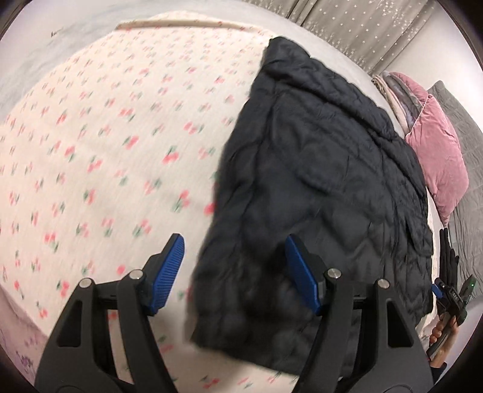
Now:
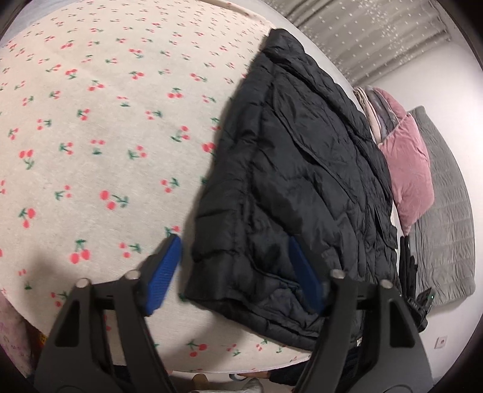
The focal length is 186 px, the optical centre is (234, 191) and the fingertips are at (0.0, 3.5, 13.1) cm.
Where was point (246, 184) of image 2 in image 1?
[240, 243]
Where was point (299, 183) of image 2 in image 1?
[302, 227]
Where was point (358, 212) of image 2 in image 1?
[384, 231]
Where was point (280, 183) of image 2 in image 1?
[278, 233]
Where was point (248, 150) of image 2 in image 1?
[242, 204]
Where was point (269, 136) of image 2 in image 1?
[265, 181]
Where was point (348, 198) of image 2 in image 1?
[369, 221]
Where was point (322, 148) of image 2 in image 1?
[335, 172]
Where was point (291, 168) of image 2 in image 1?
[292, 212]
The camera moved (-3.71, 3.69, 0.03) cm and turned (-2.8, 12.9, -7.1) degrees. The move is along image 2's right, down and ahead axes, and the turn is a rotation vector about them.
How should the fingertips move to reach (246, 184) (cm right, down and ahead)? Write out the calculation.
Same point in image 1: (240, 243)
Lens distortion: small
Corrected for the turn = (240, 243) rotated by (2.8, -12.9, 7.1) degrees = (192, 232)
Shift in x = 192 - 246 = -54 px
Pixels from centre = 192 - 234 = -42 px
Depth = (focal length × move right - pixels from centre × move ahead) / shift = (186 × (-3.71) - (-42) × 0.03) / (-54) = (-690.06 - (-1.26)) / (-54) = -688.8 / (-54) = 12.8 cm
Right of the camera = (x - centre x) × depth / focal length = (246 - 234) × 12.8 / 186 = 0.8 cm
Down from the camera = (y - centre y) × depth / focal length = (184 - 191) × 12.8 / 186 = -0.5 cm
Offset = (right, down, depth) - fingertips = (0.8, -0.5, 12.8) - (0.0, 3.5, 13.1) = (0.8, -4.0, -0.3) cm
Is that point where the fingertips would close? no
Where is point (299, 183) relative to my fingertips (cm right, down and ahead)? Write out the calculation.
Same point in image 1: (302, 227)
Lens distortion: small
Corrected for the turn = (302, 227) rotated by (2.8, -12.9, 7.1) degrees = (253, 221)
Shift in x = 253 - 299 = -46 px
Pixels from centre = 253 - 234 = 19 px
Depth = (focal length × move right - pixels from centre × move ahead) / shift = (186 × (-3.71) - 19 × 0.03) / (-46) = (-690.06 - 0.57) / (-46) = -690.63 / (-46) = 15.0 cm
Right of the camera ≈ 5.5 cm
Down from the camera ≈ -0.7 cm
Offset = (right, down, depth) - fingertips = (5.5, -0.7, 15.0) - (0.0, 3.5, 13.1) = (5.5, -4.2, 1.9) cm
Is that point where the fingertips would close? no
